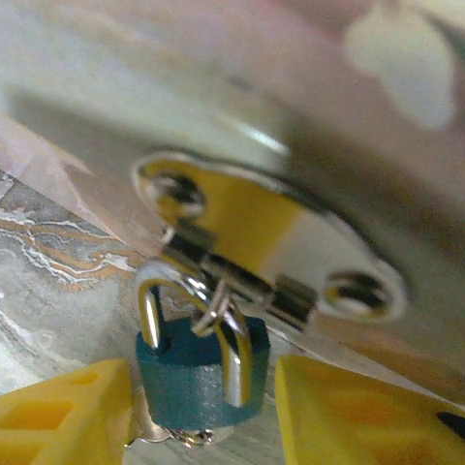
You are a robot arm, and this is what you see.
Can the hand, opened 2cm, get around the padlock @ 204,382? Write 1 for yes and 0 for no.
0
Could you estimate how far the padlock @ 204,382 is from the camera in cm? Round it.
~8cm.
